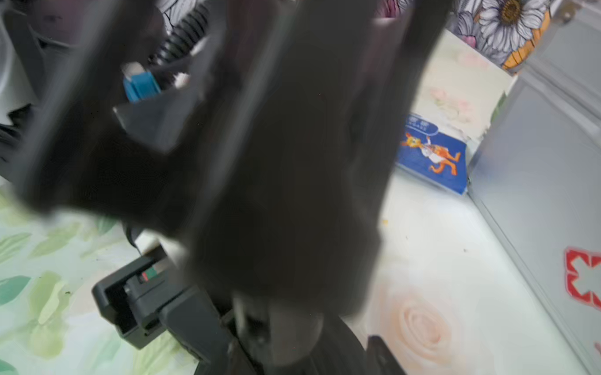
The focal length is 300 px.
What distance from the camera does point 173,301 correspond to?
0.136 metres

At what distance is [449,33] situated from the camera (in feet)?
1.846

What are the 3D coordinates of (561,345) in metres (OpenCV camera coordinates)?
(0.183, 0.103, 0.208)

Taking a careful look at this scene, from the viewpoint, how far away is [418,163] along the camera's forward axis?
0.287 metres

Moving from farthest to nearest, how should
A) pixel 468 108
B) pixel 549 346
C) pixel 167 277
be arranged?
pixel 468 108
pixel 549 346
pixel 167 277

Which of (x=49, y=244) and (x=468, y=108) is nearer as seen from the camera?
(x=49, y=244)

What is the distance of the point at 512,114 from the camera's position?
229mm

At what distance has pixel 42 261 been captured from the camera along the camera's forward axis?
23.6 cm

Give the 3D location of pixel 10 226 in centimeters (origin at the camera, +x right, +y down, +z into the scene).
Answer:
(-24.8, 3.0, 25.6)

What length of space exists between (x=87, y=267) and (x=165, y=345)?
0.305 ft

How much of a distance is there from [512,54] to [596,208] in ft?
1.354

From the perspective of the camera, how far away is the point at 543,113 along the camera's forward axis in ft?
0.667

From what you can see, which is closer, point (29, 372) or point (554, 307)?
point (29, 372)

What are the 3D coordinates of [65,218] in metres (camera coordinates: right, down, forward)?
(-0.207, 0.025, 0.263)

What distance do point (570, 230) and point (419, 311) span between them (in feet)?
0.364

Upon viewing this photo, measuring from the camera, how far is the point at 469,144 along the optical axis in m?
0.312

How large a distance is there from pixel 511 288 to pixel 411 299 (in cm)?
8.3

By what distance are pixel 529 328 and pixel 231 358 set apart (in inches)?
9.23

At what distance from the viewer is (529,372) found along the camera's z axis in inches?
7.79

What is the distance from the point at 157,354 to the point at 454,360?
198 mm

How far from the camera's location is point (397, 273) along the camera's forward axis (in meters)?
0.240

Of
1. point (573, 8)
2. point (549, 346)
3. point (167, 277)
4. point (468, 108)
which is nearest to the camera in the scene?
point (167, 277)
